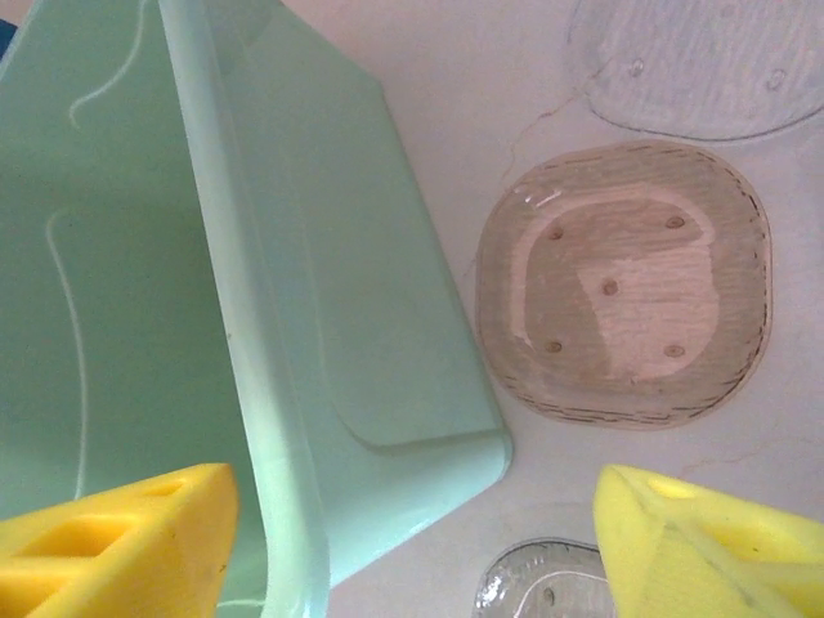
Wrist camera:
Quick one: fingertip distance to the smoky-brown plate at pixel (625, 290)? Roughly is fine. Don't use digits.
Twenty-one centimetres
